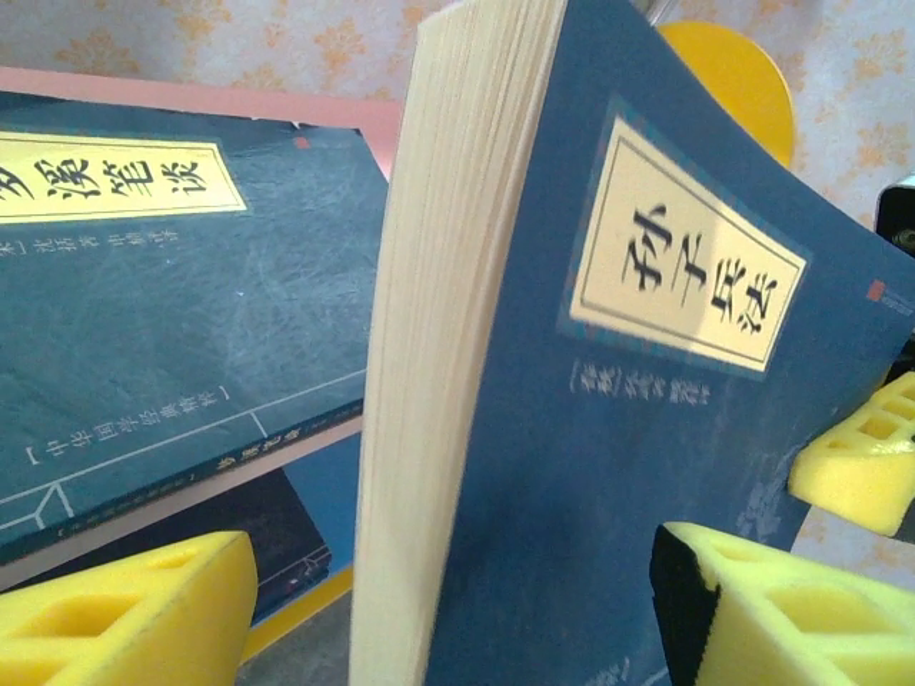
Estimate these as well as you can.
Which side edge of the image is the book at <624, 315> not nearer to than the label at <55, 177>, left or right? Answer: left
If the label at <55, 177> were put where the book at <624, 315> is and the book at <624, 315> where the label at <55, 177> is, would the book at <624, 315> be moving toward the camera? Answer: no
Would a depth camera at this viewpoint give the book at <624, 315> a lesser depth reading than the label at <55, 177>? Answer: yes
To grab the label at <55, 177> from the side while staying clear of the book at <624, 315>, approach from its right or left side, camera's view? Answer: left
